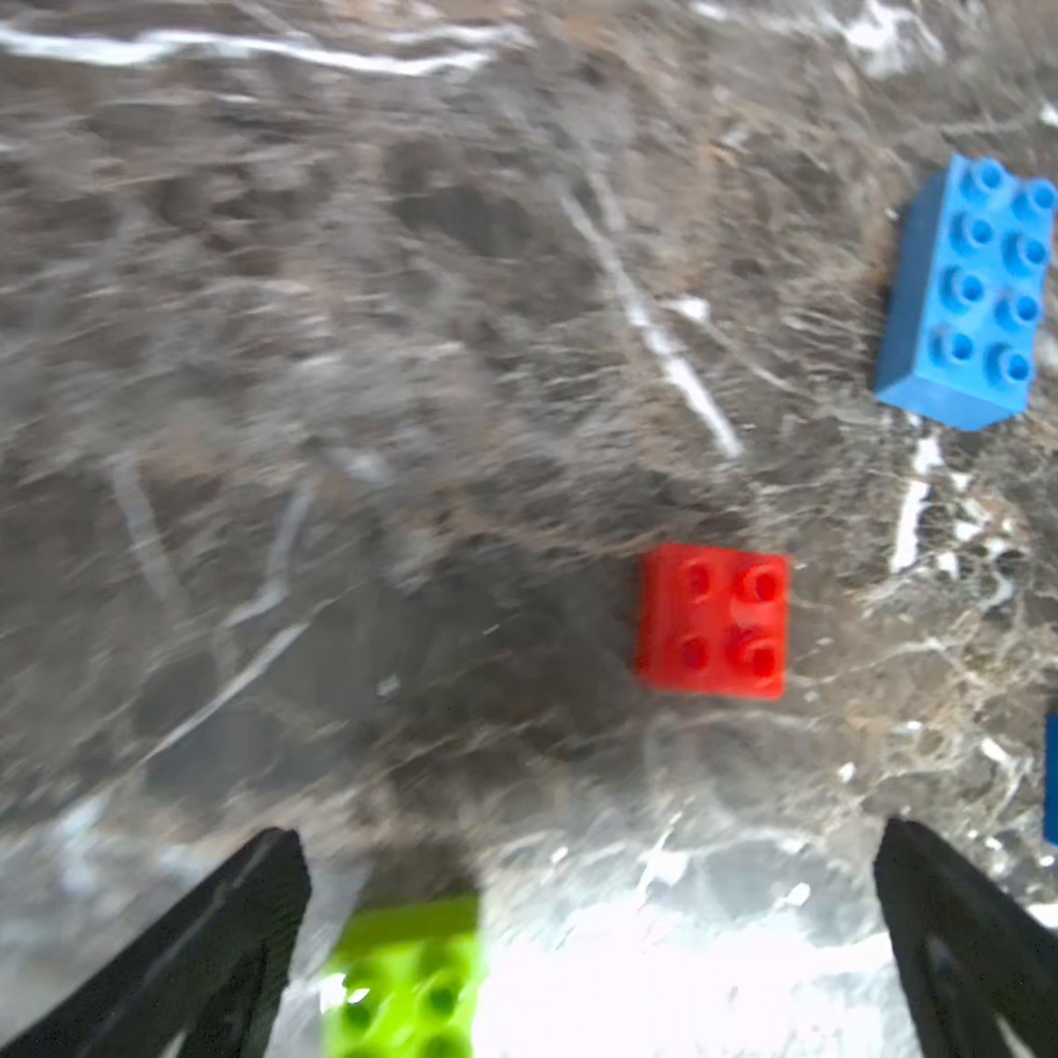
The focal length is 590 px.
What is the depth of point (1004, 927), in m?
0.070
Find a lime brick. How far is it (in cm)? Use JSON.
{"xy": [406, 960], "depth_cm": 12.1}
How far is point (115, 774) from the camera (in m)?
0.138
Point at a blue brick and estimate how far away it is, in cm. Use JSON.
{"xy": [958, 368], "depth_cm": 15.5}
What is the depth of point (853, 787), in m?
0.157
